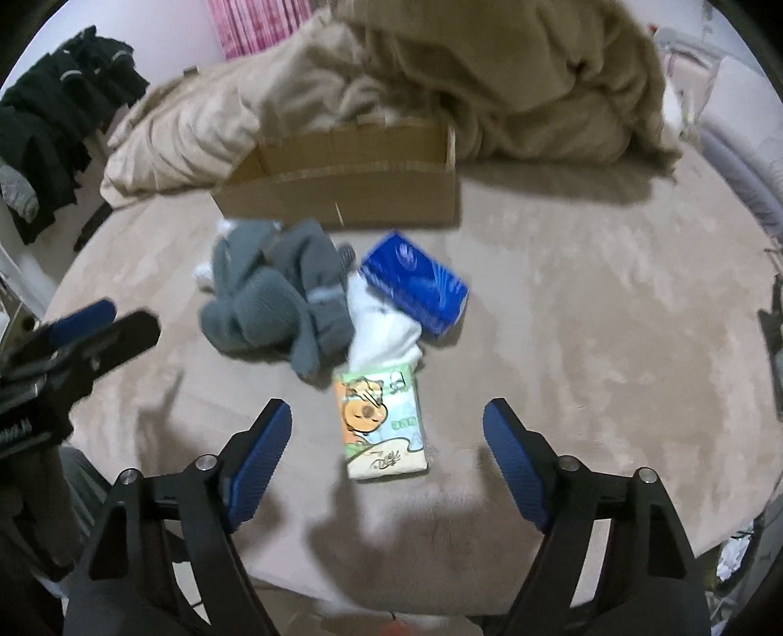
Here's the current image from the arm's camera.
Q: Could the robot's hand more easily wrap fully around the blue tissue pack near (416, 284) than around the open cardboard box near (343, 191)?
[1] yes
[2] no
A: 1
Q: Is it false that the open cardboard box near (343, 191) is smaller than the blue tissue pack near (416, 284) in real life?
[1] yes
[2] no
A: 1
